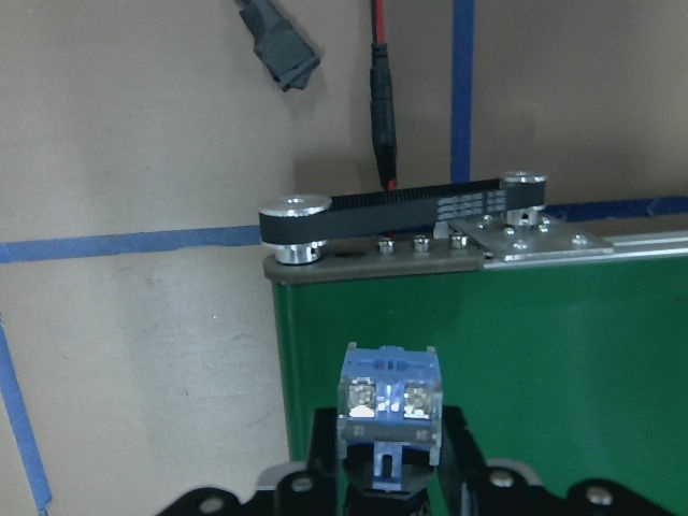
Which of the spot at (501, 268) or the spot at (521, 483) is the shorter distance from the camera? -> The spot at (521, 483) is the nearer one.
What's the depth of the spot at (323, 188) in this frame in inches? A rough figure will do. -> Looks like 10 inches.
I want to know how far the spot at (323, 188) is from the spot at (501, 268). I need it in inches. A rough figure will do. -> About 4 inches apart.
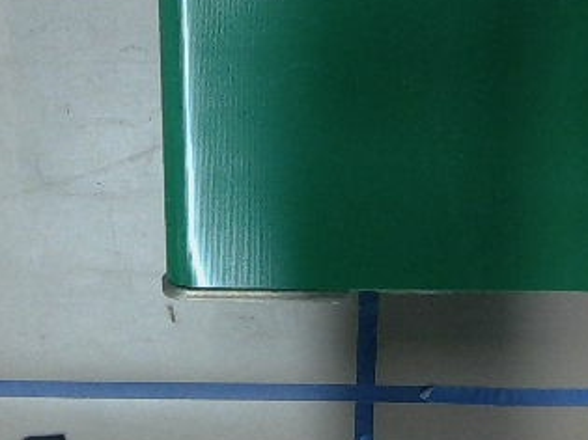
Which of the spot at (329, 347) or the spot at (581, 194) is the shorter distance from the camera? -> The spot at (581, 194) is the nearer one.
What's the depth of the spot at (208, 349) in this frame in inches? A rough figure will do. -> Looks like 18 inches.
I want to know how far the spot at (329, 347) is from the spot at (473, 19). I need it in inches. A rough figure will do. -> About 8 inches apart.
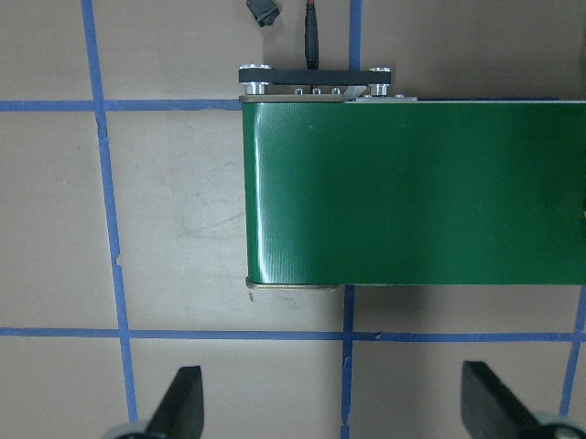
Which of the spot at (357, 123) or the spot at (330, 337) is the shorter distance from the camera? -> The spot at (357, 123) is the nearer one.
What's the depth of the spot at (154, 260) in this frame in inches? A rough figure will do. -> Looks like 17 inches.
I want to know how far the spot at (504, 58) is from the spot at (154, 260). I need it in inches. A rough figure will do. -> About 15 inches apart.
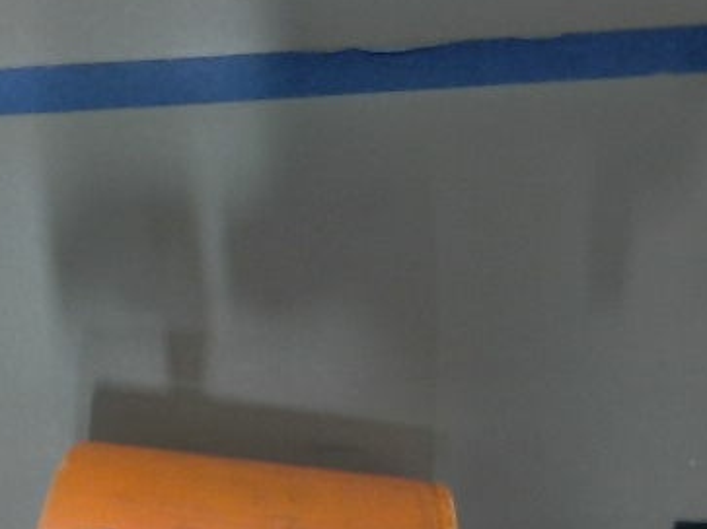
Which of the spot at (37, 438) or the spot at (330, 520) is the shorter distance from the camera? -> The spot at (330, 520) is the nearer one.
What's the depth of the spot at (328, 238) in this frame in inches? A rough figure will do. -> Looks like 8 inches.
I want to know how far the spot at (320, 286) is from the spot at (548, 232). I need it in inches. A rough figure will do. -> About 2 inches apart.
